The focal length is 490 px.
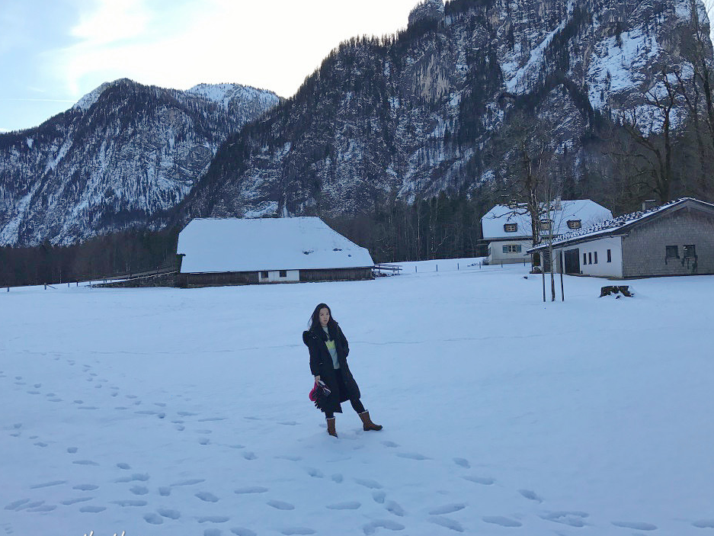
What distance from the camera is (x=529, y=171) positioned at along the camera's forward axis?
140 feet

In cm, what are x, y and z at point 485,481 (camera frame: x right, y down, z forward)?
(136, 227, 519)

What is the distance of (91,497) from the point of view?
16.7 feet

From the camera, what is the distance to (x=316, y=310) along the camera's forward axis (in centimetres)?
694

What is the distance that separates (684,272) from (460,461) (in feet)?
93.7

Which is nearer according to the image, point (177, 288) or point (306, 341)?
point (306, 341)

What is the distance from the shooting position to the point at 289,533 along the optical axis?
4.28 meters

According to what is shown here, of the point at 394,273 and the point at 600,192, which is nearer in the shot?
the point at 394,273

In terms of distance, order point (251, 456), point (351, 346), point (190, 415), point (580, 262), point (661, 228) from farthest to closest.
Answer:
point (580, 262)
point (661, 228)
point (351, 346)
point (190, 415)
point (251, 456)

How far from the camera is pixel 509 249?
62319 millimetres

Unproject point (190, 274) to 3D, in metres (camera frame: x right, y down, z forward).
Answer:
(-15.74, 0.66, 46.99)

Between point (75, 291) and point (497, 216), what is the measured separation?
157 feet

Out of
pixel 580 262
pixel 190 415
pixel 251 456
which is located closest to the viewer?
pixel 251 456

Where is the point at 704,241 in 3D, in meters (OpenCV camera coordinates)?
(20.14, -1.54, 28.09)

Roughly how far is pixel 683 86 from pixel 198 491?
40.6m

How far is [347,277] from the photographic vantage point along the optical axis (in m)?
48.8

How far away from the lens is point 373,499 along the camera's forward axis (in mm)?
4892

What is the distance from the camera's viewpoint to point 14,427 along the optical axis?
777cm

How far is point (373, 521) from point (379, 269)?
52.5 metres

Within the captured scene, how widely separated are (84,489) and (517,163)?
47.2m

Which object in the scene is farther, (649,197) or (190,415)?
(649,197)

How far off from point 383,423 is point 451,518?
298cm

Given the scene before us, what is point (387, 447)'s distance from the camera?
630 cm
